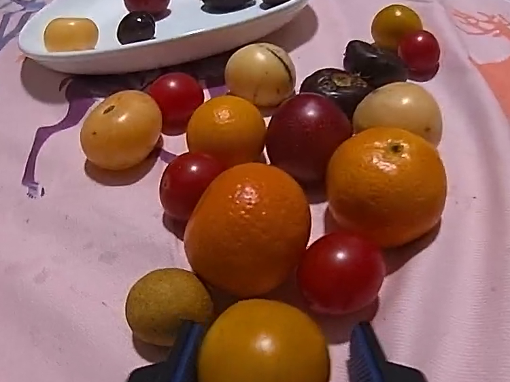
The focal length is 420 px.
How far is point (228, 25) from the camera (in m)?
0.23
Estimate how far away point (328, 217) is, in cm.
16.9
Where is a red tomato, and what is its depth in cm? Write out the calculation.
Pixel: (340, 272)
Endpoints: (326, 315), (354, 235)
Size in the image = sqrt((354 - 326)^2 + (315 - 235)^2) = 85 px
Real size ≈ 2.7 cm
Distance = focal length * real size / size in the image = 420 * 2.7 / 85 = 13.3 cm
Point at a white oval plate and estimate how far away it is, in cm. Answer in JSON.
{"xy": [173, 55], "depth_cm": 23.4}
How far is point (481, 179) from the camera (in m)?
0.18
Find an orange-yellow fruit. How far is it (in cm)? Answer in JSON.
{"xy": [263, 364], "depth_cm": 9.7}
